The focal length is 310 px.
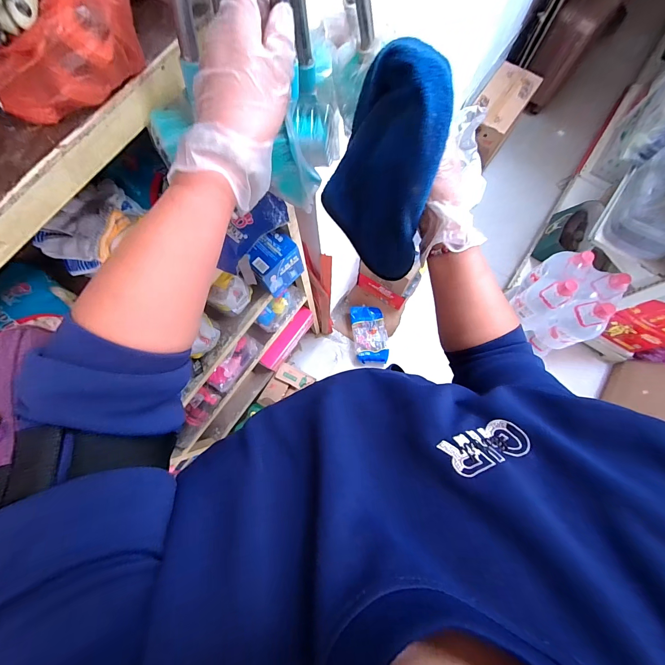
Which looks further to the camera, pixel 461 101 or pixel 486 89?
pixel 486 89

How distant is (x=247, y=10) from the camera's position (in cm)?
21.0

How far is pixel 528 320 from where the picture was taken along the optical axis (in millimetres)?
1409

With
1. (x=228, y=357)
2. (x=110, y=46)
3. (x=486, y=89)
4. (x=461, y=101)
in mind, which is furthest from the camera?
(x=486, y=89)

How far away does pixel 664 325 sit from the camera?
4.712 feet

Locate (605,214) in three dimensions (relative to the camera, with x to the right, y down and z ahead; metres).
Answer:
(1.128, -0.487, 1.289)

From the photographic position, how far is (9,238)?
0.914ft

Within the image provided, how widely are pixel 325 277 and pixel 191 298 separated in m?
0.977

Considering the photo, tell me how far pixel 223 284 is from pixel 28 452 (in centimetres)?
56.8

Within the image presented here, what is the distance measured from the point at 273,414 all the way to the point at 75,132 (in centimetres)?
30.7

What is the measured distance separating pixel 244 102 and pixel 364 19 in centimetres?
21.5

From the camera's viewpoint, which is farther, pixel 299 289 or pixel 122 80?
pixel 299 289

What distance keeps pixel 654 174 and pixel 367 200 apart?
146.8 cm

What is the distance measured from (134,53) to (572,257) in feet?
4.941

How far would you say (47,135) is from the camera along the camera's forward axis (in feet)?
0.901

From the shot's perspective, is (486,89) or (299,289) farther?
(486,89)

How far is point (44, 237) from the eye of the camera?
477mm

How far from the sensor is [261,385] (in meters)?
1.523

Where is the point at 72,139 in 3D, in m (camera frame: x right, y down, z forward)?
(-0.229, -0.169, 0.274)

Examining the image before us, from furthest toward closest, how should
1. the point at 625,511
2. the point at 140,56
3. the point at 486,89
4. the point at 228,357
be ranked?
the point at 486,89, the point at 228,357, the point at 140,56, the point at 625,511

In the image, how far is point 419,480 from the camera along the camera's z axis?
0.182 meters

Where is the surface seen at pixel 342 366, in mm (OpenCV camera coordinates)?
(59, 199, 1837)

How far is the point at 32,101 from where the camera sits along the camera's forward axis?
0.250 m
